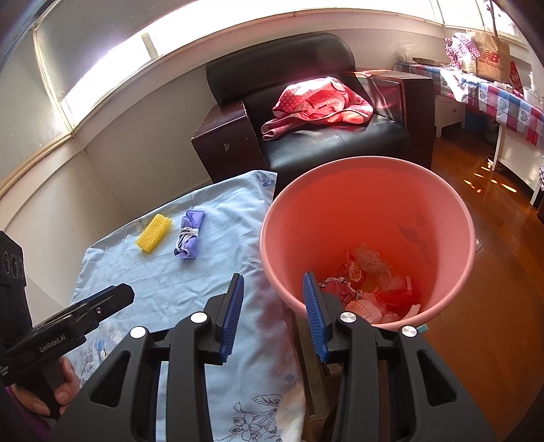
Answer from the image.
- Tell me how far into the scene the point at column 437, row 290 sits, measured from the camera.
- 17.2 cm from the camera.
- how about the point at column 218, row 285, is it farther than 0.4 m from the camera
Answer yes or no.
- no
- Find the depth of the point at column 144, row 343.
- Maybe 5.7 cm.
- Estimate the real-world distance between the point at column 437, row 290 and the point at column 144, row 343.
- That's roughly 26.0 cm.
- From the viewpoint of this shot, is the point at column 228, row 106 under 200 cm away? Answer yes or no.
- yes
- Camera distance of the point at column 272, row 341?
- Somewhere near 16.7 cm.
